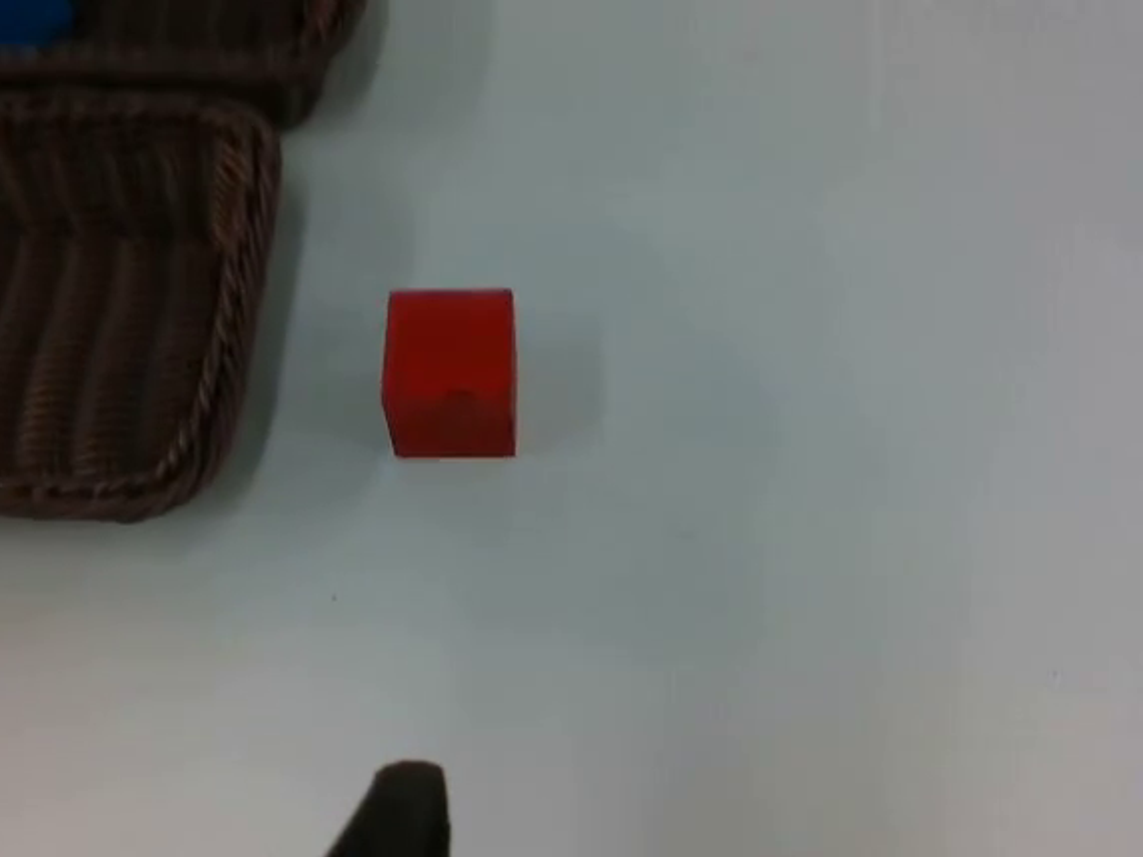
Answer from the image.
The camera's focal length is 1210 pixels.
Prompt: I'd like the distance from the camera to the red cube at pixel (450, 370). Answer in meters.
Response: 0.45 m

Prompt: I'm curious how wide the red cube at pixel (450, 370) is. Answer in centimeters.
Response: 5 cm

